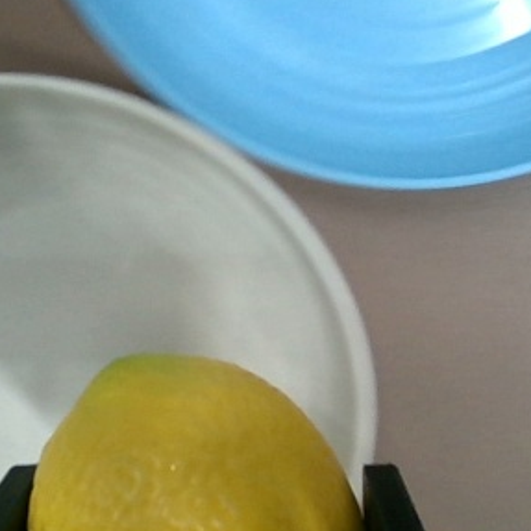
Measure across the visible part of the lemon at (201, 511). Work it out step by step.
Physical size ≈ 6.3 cm
Opposite edges: (30, 511), (359, 511)
Apparent size = 359 − 30 = 329 px
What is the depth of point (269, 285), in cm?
21.8
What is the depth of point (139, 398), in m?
0.141
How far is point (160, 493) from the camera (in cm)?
12.5
